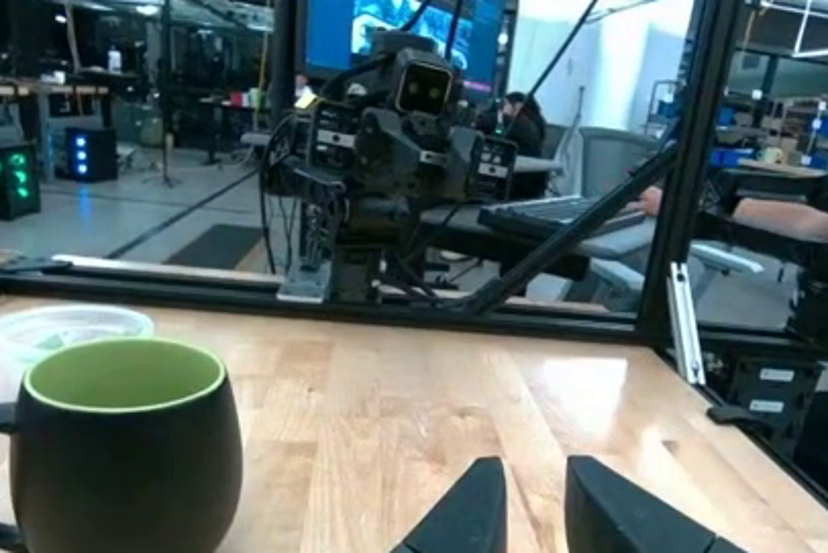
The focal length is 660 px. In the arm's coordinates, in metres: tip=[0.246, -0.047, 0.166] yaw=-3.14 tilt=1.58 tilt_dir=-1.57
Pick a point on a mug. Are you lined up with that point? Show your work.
Mug: pixel (121, 427)
Going straight down, the gripper lands: below the image
Error right in the image ≈ -0.145 m
Error up in the image ≈ 0.149 m
Image right, in the arm's axes = (cos(yaw), sin(yaw)) = (cos(-3.14), sin(-3.14)) = (-1.000, -0.002)
Image up, in the arm's axes = (-sin(yaw), cos(yaw)) = (0.002, -1.000)
Move = error right · image right + error up · image up = -0.145 · (-1.000, -0.002) + 0.149 · (0.002, -1.000) = (0.145, -0.149) m
Goal = tip + move = (0.246, -0.047) + (0.145, -0.149) = (0.391, -0.196) m
Length of the move = √(0.145² + (-0.149)²) = 0.208 m
Lined up (within 0.02 m)? 0.208 ≥ 0.02, so no
